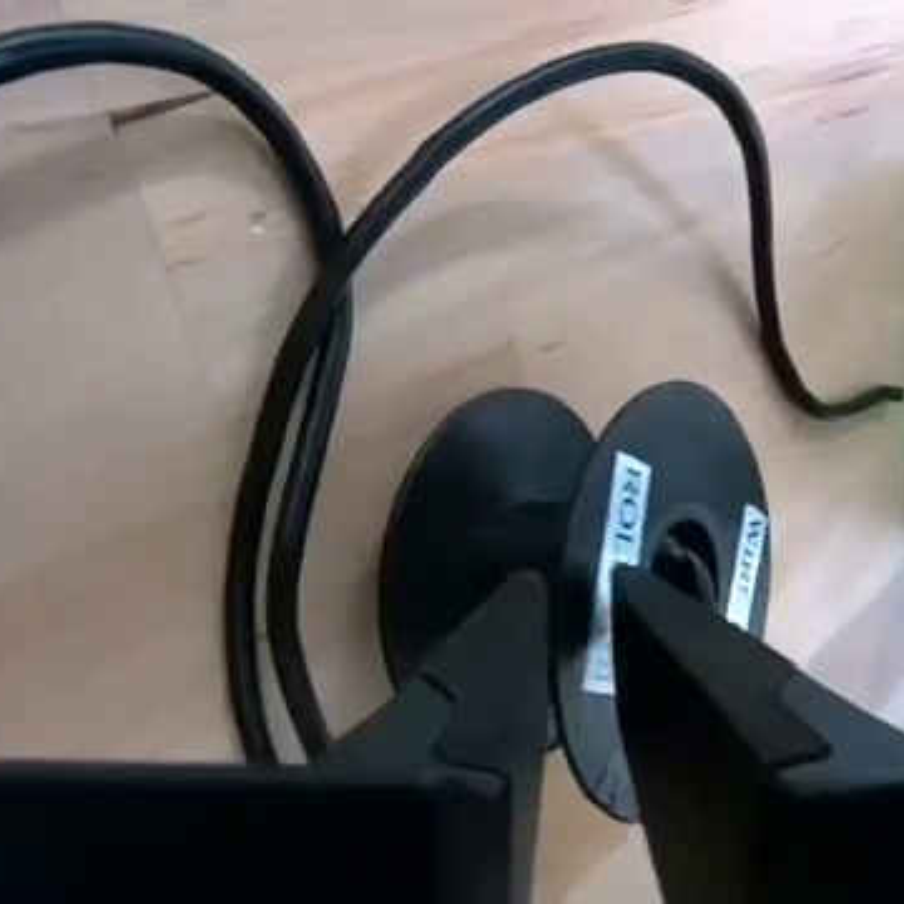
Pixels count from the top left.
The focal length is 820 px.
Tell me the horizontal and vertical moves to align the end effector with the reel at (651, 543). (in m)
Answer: right: 0.013 m, up: 0.002 m
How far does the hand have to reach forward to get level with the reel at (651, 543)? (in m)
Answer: 0.013 m
